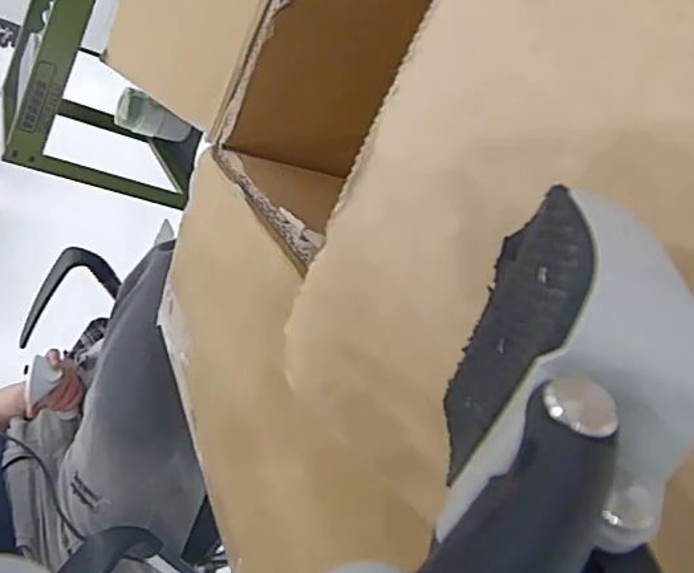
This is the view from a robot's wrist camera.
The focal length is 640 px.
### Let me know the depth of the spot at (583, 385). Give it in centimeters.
8.5

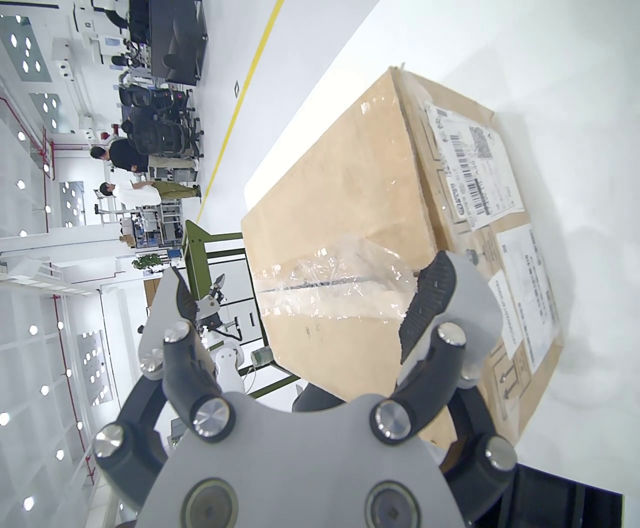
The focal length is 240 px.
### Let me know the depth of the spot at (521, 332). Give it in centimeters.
14.8

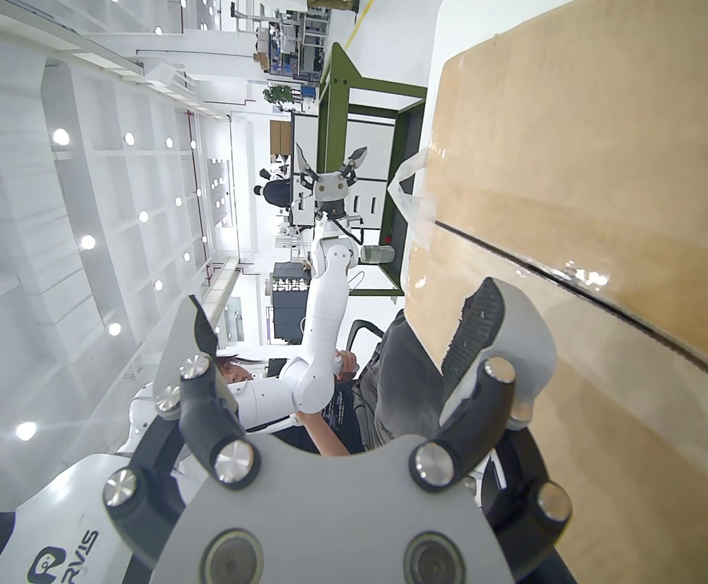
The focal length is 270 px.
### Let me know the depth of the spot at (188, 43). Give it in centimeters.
439.9

